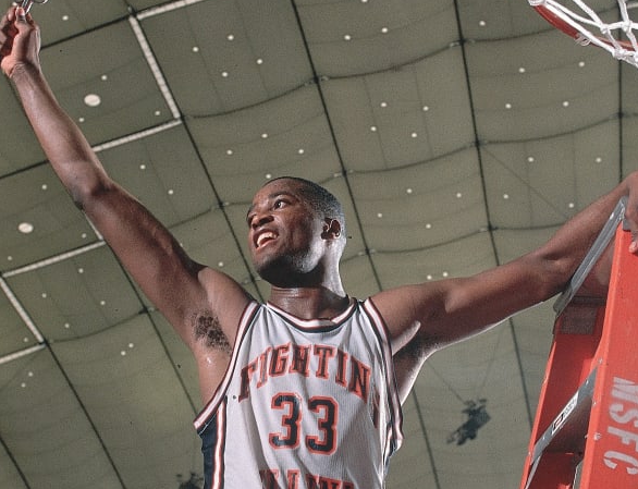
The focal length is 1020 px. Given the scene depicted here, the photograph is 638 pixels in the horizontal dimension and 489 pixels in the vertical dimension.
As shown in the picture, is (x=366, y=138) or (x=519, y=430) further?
(x=519, y=430)

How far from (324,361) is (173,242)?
806mm

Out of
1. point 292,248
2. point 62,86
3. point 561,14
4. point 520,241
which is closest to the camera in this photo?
point 292,248

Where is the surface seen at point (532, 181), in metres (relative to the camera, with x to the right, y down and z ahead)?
(3.47, -1.02, 16.51)

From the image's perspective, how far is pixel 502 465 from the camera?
20194 millimetres

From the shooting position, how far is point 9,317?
17.6 metres

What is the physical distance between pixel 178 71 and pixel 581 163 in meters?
6.51

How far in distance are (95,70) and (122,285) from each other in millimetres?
4430

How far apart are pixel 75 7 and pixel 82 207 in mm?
10753

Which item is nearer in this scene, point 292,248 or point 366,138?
point 292,248

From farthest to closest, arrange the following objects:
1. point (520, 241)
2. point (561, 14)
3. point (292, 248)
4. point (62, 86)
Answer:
1. point (520, 241)
2. point (62, 86)
3. point (561, 14)
4. point (292, 248)

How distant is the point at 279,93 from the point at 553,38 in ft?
13.4

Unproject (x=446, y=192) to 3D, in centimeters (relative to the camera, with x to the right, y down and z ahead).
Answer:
(212, -86, 1682)

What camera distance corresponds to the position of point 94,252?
55.7ft

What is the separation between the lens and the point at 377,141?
16.0 m

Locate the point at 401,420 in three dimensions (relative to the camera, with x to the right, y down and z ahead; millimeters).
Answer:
(291, 625, 3606)

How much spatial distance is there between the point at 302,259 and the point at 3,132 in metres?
12.3

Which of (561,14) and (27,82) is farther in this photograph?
(561,14)

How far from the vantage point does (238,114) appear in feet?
50.5

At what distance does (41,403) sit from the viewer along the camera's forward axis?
1903 cm

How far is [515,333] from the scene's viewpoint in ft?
61.7

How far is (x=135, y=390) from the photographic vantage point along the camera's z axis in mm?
18976

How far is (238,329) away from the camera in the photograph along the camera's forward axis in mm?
3620
